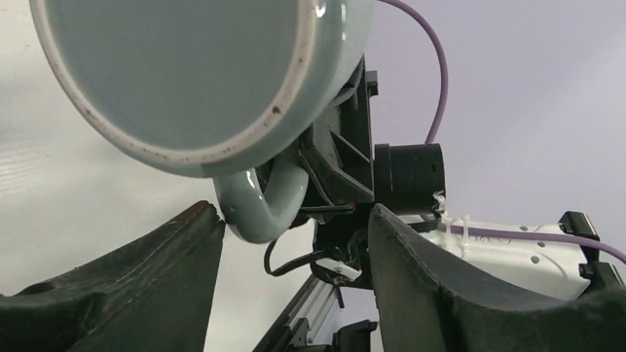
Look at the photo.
* **the pale grey-green mug distance along gripper axis (mm):** 25
* **gripper lateral delta to the pale grey-green mug (mm):** left 25
